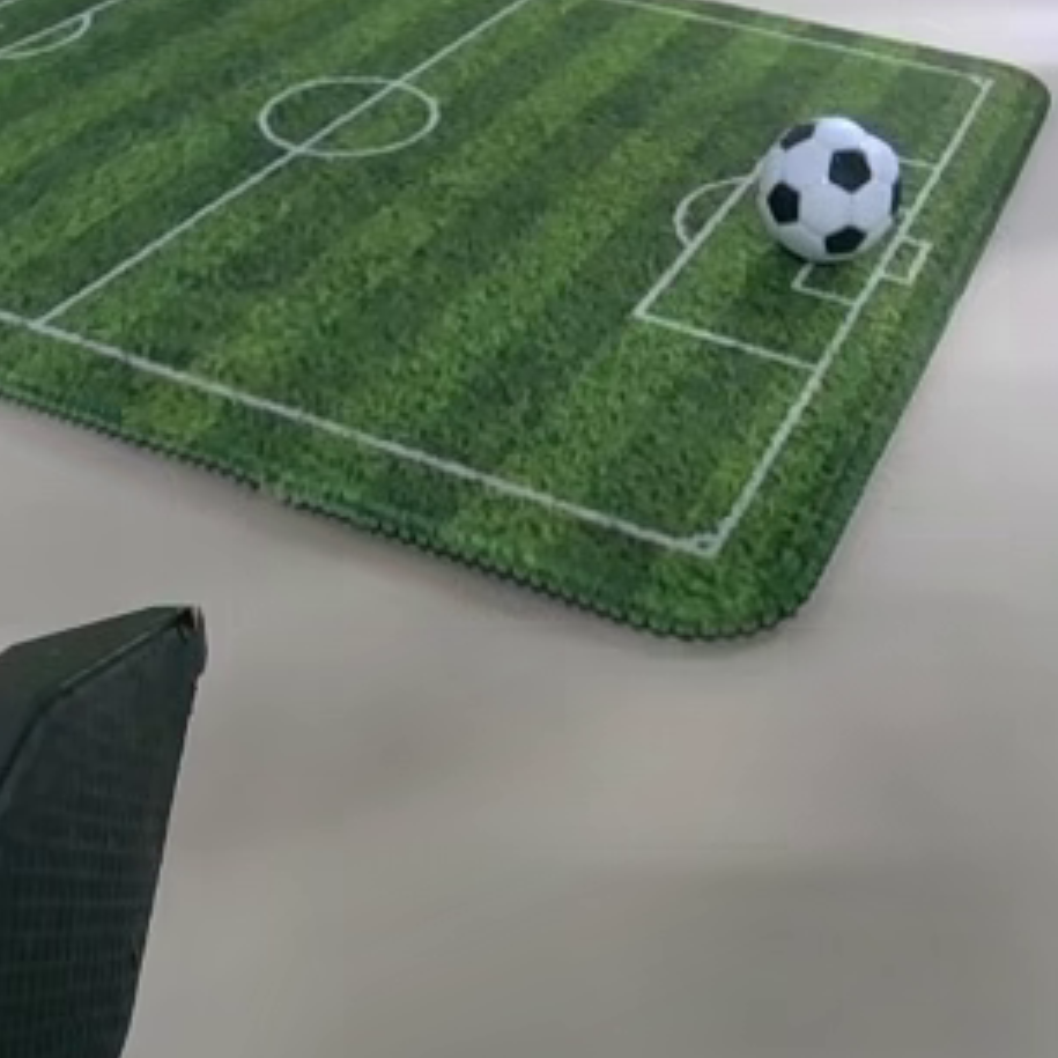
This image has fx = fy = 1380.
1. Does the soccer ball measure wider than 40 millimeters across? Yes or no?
No.
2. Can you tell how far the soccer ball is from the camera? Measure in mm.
213 millimeters.
